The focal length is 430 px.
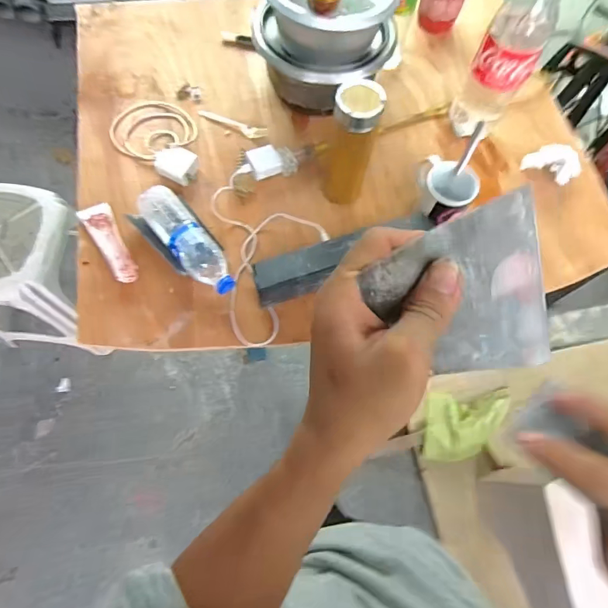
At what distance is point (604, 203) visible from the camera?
0.795 meters

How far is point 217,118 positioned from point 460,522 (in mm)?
1189

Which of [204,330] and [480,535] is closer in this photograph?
[204,330]

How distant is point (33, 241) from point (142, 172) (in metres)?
0.424

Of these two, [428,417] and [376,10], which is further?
[428,417]

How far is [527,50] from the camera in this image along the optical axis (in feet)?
2.177

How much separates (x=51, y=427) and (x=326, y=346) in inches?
54.97

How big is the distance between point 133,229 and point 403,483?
1.027 meters

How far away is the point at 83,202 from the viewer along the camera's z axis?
0.739 metres

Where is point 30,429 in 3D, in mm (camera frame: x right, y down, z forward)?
(-857, 395, 1347)

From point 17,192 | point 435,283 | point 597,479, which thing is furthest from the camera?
point 17,192

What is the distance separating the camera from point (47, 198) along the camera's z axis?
1.053m

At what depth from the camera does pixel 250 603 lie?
10.76 inches

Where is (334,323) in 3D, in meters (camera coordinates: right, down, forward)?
(0.016, 0.010, 0.223)

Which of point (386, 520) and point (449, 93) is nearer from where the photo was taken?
point (449, 93)

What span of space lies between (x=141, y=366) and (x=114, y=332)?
734 millimetres

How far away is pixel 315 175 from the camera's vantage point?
76.5 centimetres

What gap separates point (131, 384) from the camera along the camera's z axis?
1341mm

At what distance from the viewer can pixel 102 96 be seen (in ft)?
2.678

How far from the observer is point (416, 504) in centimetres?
124.1

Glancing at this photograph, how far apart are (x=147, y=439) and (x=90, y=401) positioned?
209mm

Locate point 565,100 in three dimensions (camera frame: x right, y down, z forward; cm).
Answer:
(73.4, -57.1, 120.8)

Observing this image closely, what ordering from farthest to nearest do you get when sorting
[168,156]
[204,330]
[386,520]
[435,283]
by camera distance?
[386,520] > [168,156] > [204,330] > [435,283]
